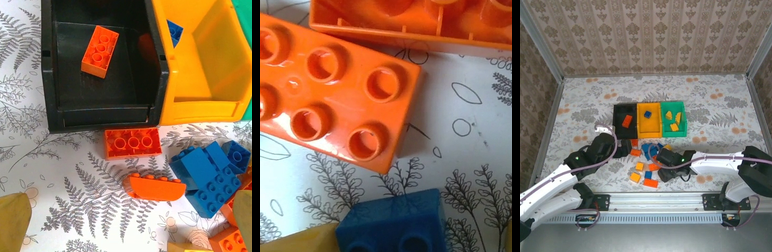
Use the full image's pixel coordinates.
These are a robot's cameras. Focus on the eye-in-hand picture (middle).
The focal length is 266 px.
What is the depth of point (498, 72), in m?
0.09
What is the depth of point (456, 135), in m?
0.09
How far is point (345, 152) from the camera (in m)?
0.07
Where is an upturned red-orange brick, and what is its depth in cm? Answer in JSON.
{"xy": [447, 5], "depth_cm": 6.4}
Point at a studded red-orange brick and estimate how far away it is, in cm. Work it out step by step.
Position in the image: (305, 86)
Edge pixels: (278, 136), (314, 31)
Size in pixels = √((314 - 278)² + (136 - 31)²) = 111 px
Real size ≈ 3.1 cm
Distance = focal length × real size / size in pixels = 266 × 3.1 / 111 = 7.4 cm
